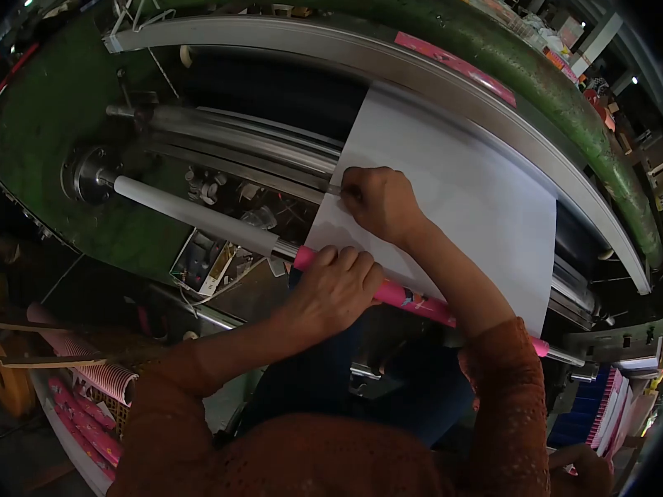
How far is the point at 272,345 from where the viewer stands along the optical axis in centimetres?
26.2

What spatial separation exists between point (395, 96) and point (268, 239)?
32.1cm

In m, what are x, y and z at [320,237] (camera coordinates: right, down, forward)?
(-0.014, -0.015, 0.336)

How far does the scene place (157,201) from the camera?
11.54 inches

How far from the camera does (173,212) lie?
0.29 metres

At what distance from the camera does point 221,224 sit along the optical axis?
0.29 meters

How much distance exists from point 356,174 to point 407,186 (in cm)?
6.1

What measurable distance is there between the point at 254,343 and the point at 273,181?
220 millimetres

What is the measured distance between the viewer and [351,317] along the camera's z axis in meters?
0.27

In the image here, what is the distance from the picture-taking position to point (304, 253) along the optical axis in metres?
0.29

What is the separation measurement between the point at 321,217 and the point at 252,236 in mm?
97

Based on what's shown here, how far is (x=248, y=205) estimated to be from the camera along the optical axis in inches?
38.01

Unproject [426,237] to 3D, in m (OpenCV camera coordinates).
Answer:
(0.099, -0.012, 0.253)

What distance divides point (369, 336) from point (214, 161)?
2.571 ft

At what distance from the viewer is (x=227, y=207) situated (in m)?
0.94

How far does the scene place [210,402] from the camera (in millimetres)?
965

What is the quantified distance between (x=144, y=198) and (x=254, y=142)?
19.0cm

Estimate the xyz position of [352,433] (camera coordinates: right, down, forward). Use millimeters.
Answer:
(29, 218, 242)
